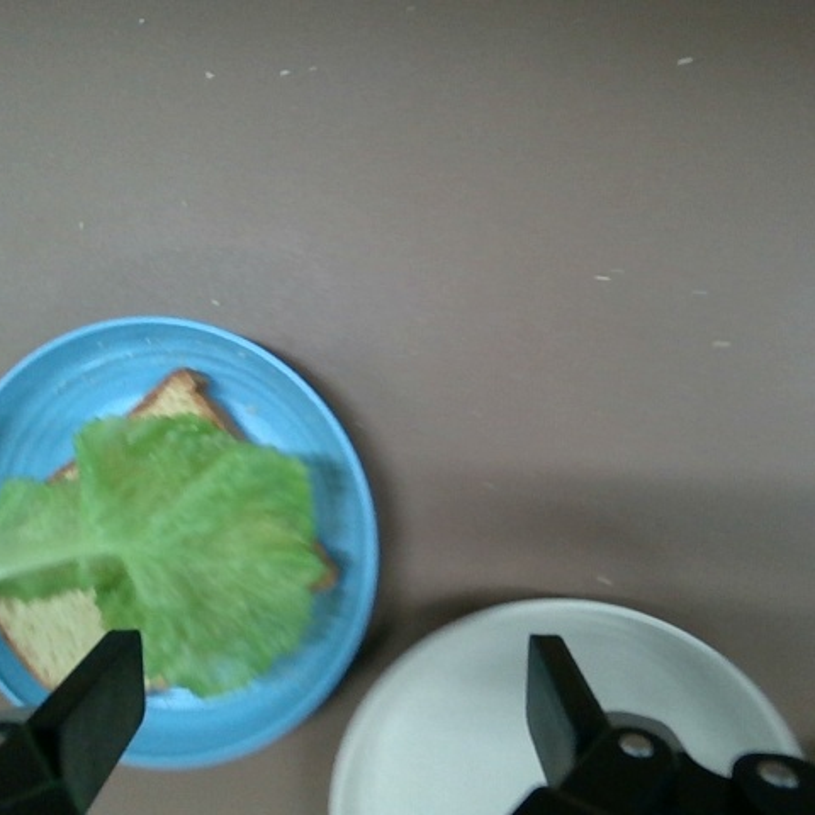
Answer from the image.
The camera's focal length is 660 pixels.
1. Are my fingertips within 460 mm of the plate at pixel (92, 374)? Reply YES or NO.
YES
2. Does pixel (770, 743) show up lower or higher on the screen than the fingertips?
In the photo, pixel (770, 743) appears lower than the fingertips.
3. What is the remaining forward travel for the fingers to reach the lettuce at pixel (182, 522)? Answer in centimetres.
10.6 cm along the approach axis.
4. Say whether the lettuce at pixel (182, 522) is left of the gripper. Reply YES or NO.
YES
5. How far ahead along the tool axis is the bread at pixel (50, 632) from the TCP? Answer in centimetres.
13.0 cm ahead.
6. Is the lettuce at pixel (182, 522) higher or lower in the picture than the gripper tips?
The lettuce at pixel (182, 522) is higher in the picture.
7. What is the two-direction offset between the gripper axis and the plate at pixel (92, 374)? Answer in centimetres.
You'd move 12.4 cm left and 6.0 cm up.
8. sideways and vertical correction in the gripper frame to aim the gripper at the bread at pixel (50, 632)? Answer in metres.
Go 0.141 m left and 0.057 m down.
